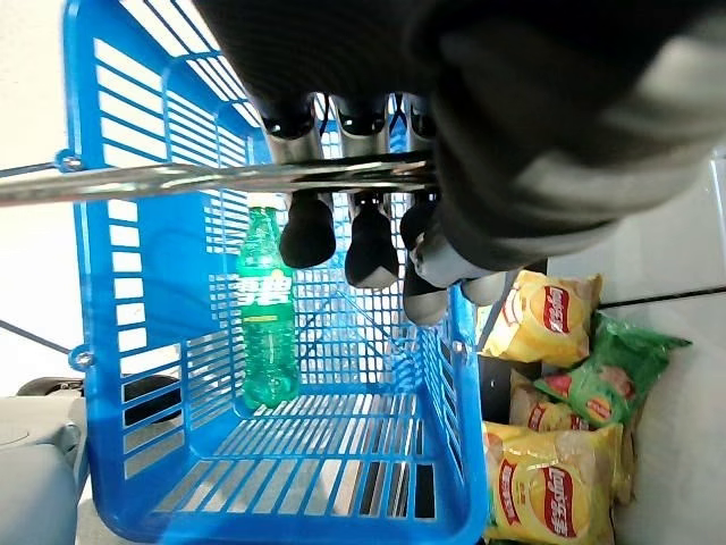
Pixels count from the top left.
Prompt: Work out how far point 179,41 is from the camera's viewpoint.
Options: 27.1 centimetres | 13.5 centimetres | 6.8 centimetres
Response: 27.1 centimetres

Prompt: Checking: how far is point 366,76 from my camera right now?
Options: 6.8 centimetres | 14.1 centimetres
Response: 6.8 centimetres

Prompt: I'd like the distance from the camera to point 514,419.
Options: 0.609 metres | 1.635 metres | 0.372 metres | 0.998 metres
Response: 0.609 metres

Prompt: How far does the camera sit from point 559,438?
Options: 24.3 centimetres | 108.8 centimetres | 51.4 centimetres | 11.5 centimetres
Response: 51.4 centimetres

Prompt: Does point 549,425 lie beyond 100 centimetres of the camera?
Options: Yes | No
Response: No

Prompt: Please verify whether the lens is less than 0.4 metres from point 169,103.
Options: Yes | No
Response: Yes

